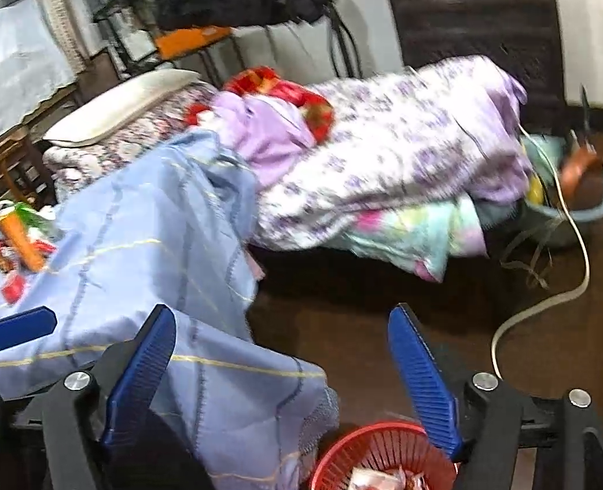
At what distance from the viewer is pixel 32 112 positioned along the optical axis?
2469mm

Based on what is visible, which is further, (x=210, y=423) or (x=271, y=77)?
(x=271, y=77)

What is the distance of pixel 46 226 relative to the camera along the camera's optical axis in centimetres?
48.4

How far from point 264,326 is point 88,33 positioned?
3047 millimetres

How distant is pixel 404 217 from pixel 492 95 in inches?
10.53

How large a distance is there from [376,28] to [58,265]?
147.3 cm

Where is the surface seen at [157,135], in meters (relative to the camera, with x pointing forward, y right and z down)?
(1.301, -0.576, -0.436)

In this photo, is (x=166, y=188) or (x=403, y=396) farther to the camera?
(x=403, y=396)

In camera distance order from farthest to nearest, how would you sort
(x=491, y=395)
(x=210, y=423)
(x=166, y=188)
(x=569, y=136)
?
(x=569, y=136) → (x=166, y=188) → (x=210, y=423) → (x=491, y=395)

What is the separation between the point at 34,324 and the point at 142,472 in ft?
0.597

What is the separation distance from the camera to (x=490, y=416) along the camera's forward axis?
0.069 metres

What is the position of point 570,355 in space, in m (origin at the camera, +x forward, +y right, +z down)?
(0.569, 0.570, 0.245)

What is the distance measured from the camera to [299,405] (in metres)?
0.455

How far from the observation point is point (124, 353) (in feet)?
0.291

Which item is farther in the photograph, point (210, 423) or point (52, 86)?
point (52, 86)

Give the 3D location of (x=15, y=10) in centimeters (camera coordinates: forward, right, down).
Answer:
(200.1, -272.7, -219.8)

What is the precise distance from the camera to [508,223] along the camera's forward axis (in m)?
0.523

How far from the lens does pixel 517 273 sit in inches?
30.59

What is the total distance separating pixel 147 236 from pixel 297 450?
1.254ft

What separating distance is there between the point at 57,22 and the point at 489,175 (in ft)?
11.256

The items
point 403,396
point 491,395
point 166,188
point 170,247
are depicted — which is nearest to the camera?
point 491,395

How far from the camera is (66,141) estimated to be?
3.774ft

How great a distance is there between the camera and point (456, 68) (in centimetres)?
83.5
